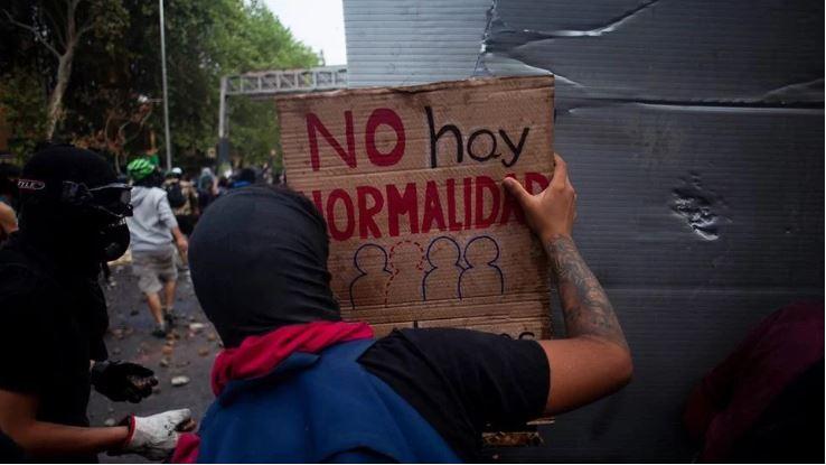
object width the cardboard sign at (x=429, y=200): 0.51 meters
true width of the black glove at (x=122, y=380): 0.09 meters
